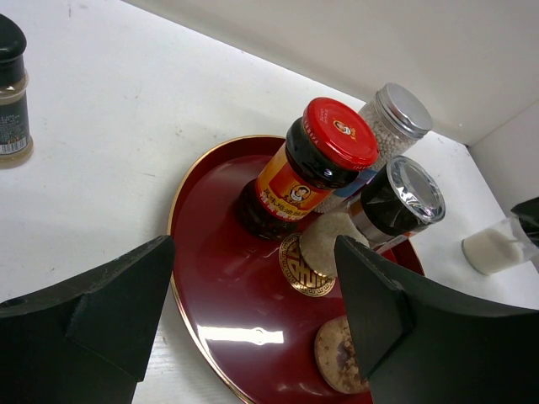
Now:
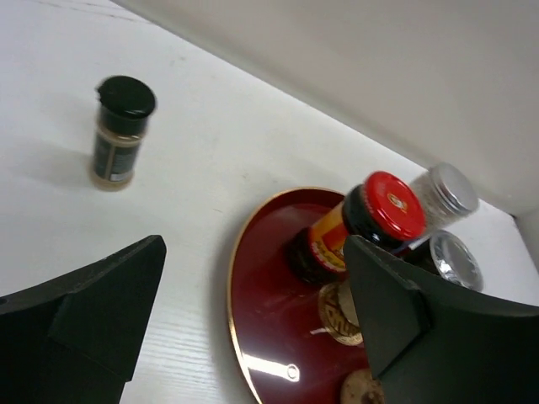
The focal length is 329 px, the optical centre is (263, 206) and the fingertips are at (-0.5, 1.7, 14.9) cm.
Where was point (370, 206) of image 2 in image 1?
[314, 137]
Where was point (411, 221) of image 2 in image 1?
[363, 148]
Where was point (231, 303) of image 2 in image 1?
[174, 275]
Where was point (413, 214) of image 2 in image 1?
[363, 139]
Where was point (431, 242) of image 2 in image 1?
[388, 169]
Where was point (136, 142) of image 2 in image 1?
[15, 96]
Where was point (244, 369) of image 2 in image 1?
[201, 343]
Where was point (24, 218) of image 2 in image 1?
out of view
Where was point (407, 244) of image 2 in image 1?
[363, 178]
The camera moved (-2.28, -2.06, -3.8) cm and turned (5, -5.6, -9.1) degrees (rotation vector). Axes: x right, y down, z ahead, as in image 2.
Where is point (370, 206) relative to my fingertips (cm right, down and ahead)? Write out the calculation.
Match in image 1: (314, 137)
Lens distortion: small
Corrected for the turn = (314, 137) rotated by (-5, 5.6, 9.1) degrees = (355, 177)
Shift in y = 177 − 206 = -29 px
Pixels from centre = 177 − 206 = -29 px
Depth = (focal length × move down − pixels from centre × move ahead) ÷ shift = (329 × (-2.06) − (-29) × (-3.8)) ÷ (-29) = (-677.74 − 110.2) ÷ (-29) = -787.94 ÷ (-29) = 27.2 cm
Right of the camera = (x − centre x) × depth ÷ focal length = (370 − 263) × 27.2 ÷ 329 = 8.8 cm
Down from the camera = (y − centre y) × depth ÷ focal length = (206 − 206) × 27.2 ÷ 329 = 0.0 cm
From the fingertips = (right, down, depth) − fingertips = (8.8, 0.0, 27.2) − (-0.5, 1.7, 14.9) = (9.3, -1.7, 12.3) cm
Between the fingers? no
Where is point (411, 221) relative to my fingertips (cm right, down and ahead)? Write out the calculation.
Match in image 1: (363, 148)
Lens distortion: small
Corrected for the turn = (363, 148) rotated by (-5, 5.6, 9.1) degrees = (404, 195)
Shift in y = 195 − 221 = -26 px
Pixels from centre = 195 − 206 = -11 px
Depth = (focal length × move down − pixels from centre × move ahead) ÷ shift = (329 × (-2.06) − (-11) × (-3.8)) ÷ (-26) = (-677.74 − 41.8) ÷ (-26) = -719.54 ÷ (-26) = 27.7 cm
Right of the camera = (x − centre x) × depth ÷ focal length = (411 − 263) × 27.7 ÷ 329 = 12.5 cm
Down from the camera = (y − centre y) × depth ÷ focal length = (221 − 206) × 27.7 ÷ 329 = 1.3 cm
From the fingertips = (right, down, depth) − fingertips = (12.5, 1.3, 27.7) − (-0.5, 1.7, 14.9) = (13.0, -0.4, 12.8) cm
Between the fingers? no
